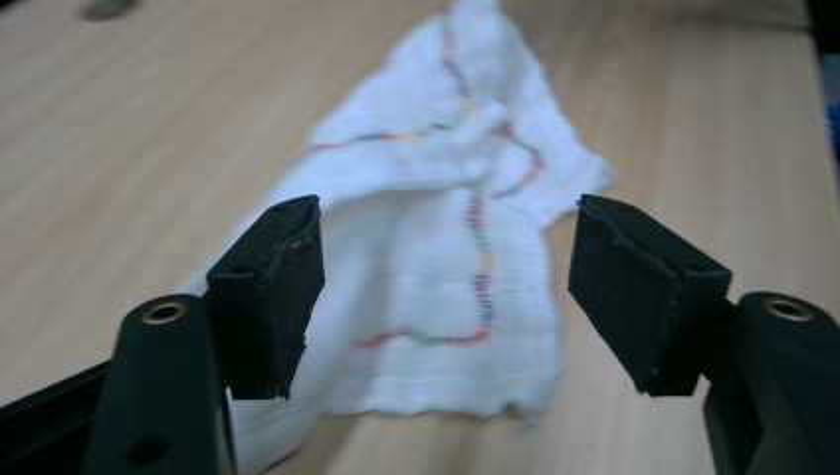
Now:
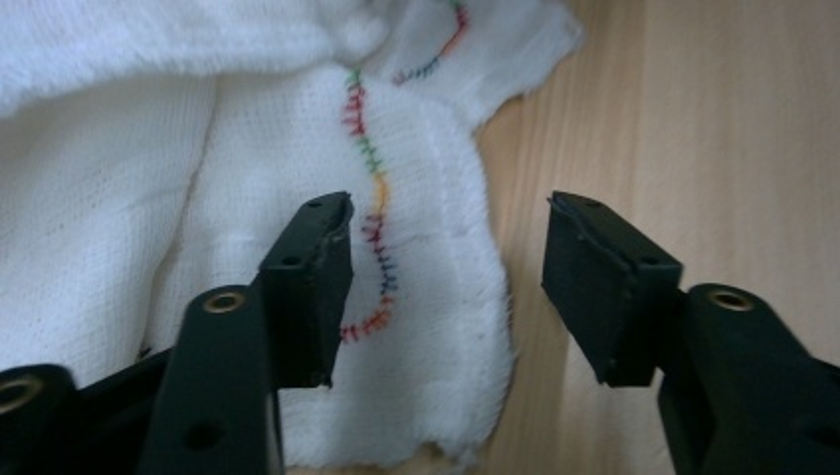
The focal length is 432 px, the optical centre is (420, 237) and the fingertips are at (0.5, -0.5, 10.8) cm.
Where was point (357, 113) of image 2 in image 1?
[473, 215]
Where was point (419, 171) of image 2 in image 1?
[509, 252]
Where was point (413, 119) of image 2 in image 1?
[506, 222]
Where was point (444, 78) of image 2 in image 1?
[525, 197]
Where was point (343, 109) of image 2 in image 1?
[465, 212]
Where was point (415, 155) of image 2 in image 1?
[507, 243]
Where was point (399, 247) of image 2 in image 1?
[496, 295]
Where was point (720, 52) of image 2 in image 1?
[709, 194]
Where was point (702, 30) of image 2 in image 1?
[696, 179]
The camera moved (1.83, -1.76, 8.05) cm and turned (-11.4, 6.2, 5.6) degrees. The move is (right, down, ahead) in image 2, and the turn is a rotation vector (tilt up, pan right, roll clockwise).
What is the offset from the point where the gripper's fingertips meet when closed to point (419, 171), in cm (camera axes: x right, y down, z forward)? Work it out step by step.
Same point in image 1: (509, 252)
Lens distortion: small
With the camera's turn undone = (509, 252) rotated by (11.4, -6.2, -5.6) degrees = (459, 159)
Shift in x = 459 - 419 = 40 px
Pixels from centre = 459 - 420 = 39 px
Depth = (focal length * move right - pixels from centre * move ahead) / shift = (432 * 1.83 - 39 * 8.05) / 40 = (790.56 - 313.95) / 40 = 476.61 / 40 = 11.9 cm
Right of the camera = (x - centre x) * depth / focal length = (419 - 420) * 11.9 / 432 = 0.0 cm
Down from the camera = (y - centre y) * depth / focal length = (171 - 237) * 11.9 / 432 = -1.8 cm
From the fingertips = (right, down, depth) - fingertips = (0.0, -1.8, 11.9) - (0.5, -0.5, 10.8) = (-0.5, -1.3, 1.1) cm
Between the fingers? maybe
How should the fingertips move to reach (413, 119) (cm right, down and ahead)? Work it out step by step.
Same point in image 1: (506, 222)
Lens distortion: small
With the camera's turn undone = (506, 222) rotated by (11.4, -6.2, -5.6) degrees = (454, 129)
Shift in x = 454 - 413 = 41 px
Pixels from centre = 454 - 420 = 34 px
Depth = (focal length * move right - pixels from centre * move ahead) / shift = (432 * 1.83 - 34 * 8.05) / 41 = (790.56 - 273.7) / 41 = 516.86 / 41 = 12.6 cm
Right of the camera = (x - centre x) * depth / focal length = (413 - 420) * 12.6 / 432 = -0.2 cm
Down from the camera = (y - centre y) * depth / focal length = (119 - 237) * 12.6 / 432 = -3.4 cm
From the fingertips = (right, down, depth) - fingertips = (-0.2, -3.4, 12.6) - (0.5, -0.5, 10.8) = (-0.7, -2.9, 1.8) cm
Between the fingers? no
